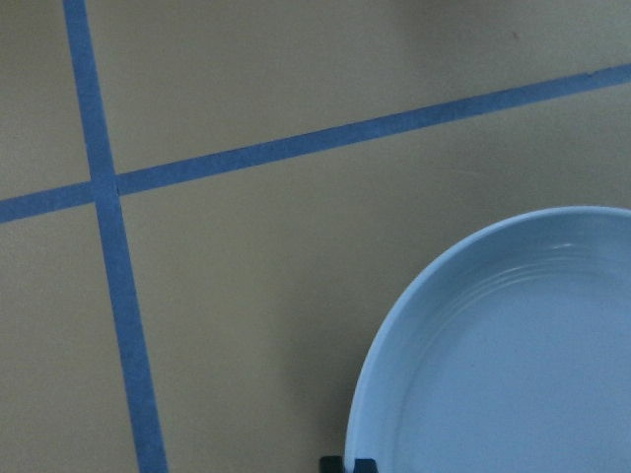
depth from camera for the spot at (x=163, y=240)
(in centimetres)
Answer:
The estimated depth of the spot at (x=163, y=240) from the camera is 19.1 cm.
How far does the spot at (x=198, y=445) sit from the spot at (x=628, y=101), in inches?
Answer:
As the crow flies, the spot at (x=628, y=101) to the spot at (x=198, y=445) is 10.0 in.
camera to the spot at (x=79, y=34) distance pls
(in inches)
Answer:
From the lens, the spot at (x=79, y=34) is about 8.4 in away.
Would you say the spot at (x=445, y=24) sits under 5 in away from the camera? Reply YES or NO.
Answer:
NO.
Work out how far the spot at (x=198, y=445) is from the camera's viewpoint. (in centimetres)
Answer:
From the viewpoint of this photo, the spot at (x=198, y=445) is 17.2 cm away.
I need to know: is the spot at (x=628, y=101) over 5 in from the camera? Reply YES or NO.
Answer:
YES.
